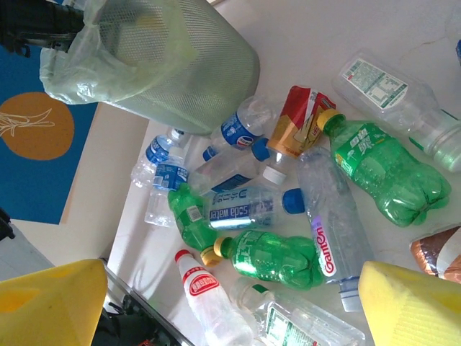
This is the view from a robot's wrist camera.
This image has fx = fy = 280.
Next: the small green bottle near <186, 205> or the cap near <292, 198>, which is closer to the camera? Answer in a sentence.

Comparing the small green bottle near <186, 205> and the cap near <292, 198>, the smaller distance from the camera belongs to the cap.

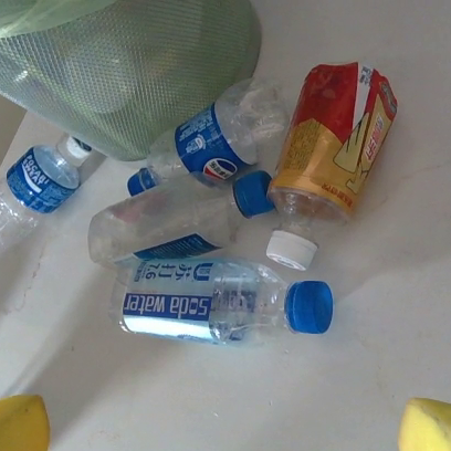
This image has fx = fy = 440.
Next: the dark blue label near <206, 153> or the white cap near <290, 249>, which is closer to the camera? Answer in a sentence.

Comparing the dark blue label near <206, 153> and the white cap near <290, 249>, the smaller distance from the camera belongs to the white cap.

